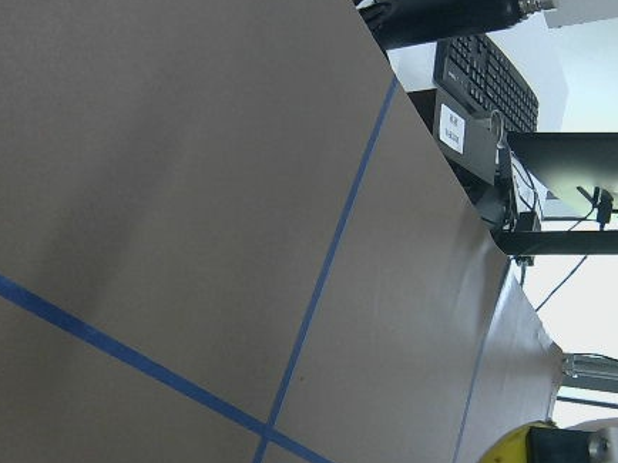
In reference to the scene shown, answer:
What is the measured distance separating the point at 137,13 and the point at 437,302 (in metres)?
0.510

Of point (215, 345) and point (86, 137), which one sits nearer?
point (86, 137)

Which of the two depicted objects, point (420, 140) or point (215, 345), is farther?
point (420, 140)

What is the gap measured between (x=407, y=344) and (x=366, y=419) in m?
0.109

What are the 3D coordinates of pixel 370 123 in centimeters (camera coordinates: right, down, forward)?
(6.3, -10.9, 67.5)

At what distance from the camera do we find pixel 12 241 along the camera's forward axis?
14.56 inches

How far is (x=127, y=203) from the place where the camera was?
1.423ft

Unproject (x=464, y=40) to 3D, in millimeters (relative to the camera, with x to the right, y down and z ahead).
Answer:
(251, -306, 1080)

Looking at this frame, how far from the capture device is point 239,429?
1.708ft

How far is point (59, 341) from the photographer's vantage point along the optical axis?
393 millimetres

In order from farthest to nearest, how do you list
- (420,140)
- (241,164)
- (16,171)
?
(420,140) → (241,164) → (16,171)

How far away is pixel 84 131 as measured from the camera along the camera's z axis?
1.337ft

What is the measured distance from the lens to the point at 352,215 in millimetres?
649

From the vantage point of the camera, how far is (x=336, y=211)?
24.73 inches

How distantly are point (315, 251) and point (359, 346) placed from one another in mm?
125

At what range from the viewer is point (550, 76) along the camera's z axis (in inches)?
60.15

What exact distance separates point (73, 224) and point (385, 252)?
375 mm

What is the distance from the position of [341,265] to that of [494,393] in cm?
46.1

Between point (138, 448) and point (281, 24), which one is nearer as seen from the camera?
point (138, 448)

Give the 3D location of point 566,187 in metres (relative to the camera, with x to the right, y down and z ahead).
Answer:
(0.402, -0.069, 1.037)

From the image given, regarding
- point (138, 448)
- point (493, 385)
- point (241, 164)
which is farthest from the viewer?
point (493, 385)

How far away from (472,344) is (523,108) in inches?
23.66

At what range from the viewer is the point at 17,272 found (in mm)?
372
